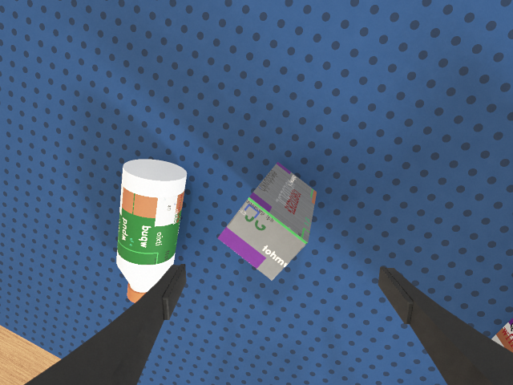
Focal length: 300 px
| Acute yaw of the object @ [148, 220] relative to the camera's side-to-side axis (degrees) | 77° |
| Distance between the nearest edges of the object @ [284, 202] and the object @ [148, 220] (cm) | 6 cm |
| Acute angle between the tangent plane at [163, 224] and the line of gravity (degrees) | 37° |
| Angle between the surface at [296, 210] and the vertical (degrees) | 0° |
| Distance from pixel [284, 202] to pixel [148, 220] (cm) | 13 cm |
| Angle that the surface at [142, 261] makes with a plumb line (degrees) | 67° |
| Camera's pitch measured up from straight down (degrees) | 23° |
